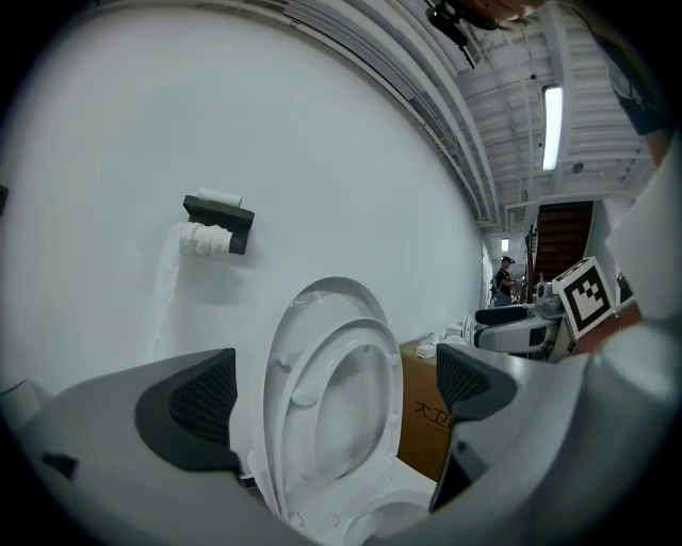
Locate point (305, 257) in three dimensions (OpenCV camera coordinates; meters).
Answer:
(-0.115, -0.051, 0.516)

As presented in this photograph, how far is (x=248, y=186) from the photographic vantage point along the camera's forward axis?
15.87 inches

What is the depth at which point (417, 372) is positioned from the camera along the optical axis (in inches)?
25.01

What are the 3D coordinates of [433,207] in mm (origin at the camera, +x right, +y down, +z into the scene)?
(765, -544, 1172)

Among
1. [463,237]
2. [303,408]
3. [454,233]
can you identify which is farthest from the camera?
[463,237]

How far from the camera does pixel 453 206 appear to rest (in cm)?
158.1

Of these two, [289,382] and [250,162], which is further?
[250,162]

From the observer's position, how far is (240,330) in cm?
39.1

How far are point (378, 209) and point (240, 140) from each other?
0.633 meters

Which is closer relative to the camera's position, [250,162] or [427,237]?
[250,162]

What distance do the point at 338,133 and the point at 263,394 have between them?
0.915 meters

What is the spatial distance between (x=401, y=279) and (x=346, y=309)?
1.842ft

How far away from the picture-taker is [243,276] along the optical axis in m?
0.403

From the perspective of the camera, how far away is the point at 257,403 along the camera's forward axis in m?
0.178

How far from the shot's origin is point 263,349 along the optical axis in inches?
8.23

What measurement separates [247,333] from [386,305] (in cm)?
60.6

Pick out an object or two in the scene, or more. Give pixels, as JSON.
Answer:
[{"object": "seat ring", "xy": [343, 412]}]

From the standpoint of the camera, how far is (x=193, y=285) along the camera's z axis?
0.323m
